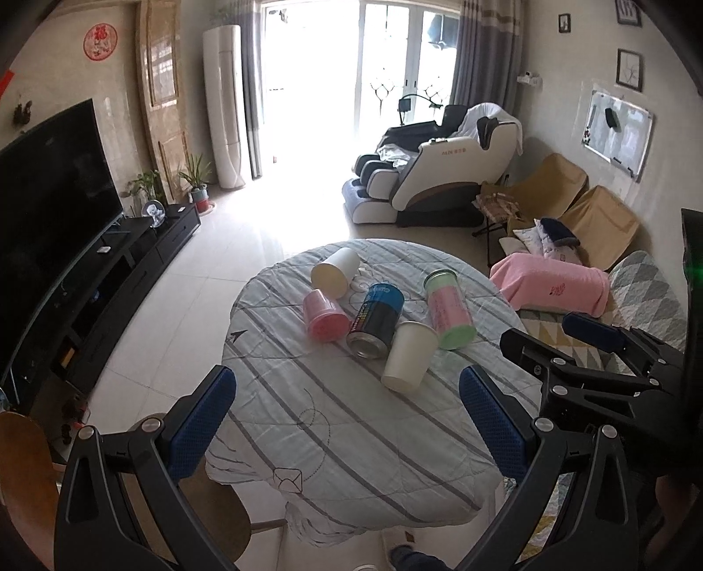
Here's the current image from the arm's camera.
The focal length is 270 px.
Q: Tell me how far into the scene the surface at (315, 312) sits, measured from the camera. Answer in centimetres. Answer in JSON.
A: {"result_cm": 39.9}
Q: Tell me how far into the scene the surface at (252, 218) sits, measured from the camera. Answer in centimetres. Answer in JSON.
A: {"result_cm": 203.8}
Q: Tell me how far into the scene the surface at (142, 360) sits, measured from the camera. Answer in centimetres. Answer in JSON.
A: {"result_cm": 108.8}
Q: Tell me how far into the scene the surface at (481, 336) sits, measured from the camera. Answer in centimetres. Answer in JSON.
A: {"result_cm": 43.8}
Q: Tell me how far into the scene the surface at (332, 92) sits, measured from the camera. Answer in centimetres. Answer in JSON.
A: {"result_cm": 231.5}
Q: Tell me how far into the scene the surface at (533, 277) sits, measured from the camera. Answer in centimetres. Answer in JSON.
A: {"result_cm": 82.5}
